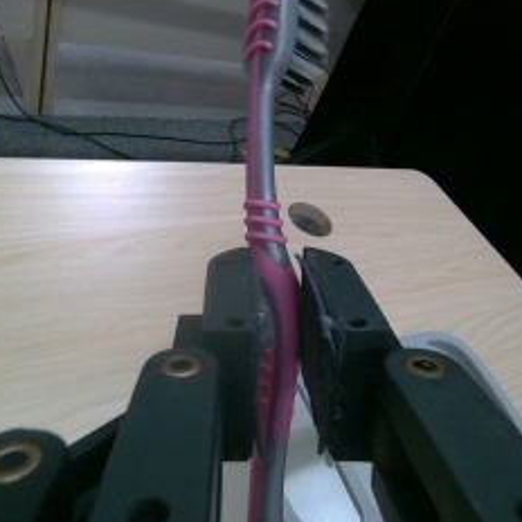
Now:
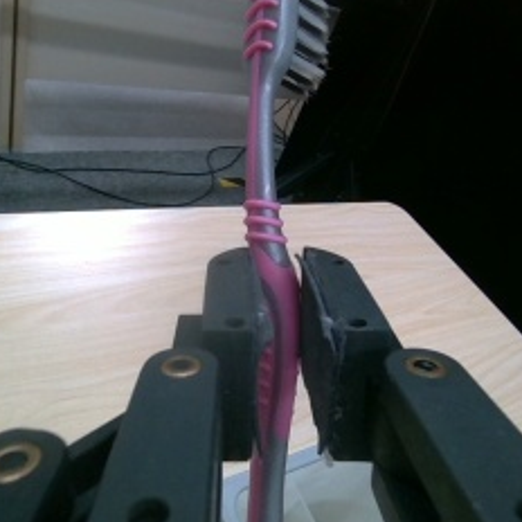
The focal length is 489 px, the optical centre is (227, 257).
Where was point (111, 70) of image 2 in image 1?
[140, 36]
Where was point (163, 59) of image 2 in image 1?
[191, 27]
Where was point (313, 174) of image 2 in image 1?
[336, 147]
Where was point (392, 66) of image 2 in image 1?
[421, 41]
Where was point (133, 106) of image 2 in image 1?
[160, 73]
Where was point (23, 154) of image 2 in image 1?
[52, 116]
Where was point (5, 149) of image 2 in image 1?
[35, 111]
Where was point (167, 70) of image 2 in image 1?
[195, 38]
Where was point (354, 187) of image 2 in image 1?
[375, 162]
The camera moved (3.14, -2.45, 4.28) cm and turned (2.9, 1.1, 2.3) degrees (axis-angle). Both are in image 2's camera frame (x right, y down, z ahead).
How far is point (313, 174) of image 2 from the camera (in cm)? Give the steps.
Match in image 1: (336, 147)
Lens distortion: small
Without the rotation = (336, 147) rotated by (-2.9, -1.1, -2.3) degrees = (321, 169)
Parallax in x = 321 - 313 = 8 px, too small to triangulate
Depth by eye ≈ 152.0 cm
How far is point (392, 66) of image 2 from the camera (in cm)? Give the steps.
Match in image 1: (421, 41)
Lens distortion: small
Without the rotation = (421, 41) rotated by (-2.9, -1.1, -2.3) degrees = (398, 64)
Parallax in x = 398 - 392 = 6 px, too small to triangulate
Depth by eye ≈ 128.0 cm
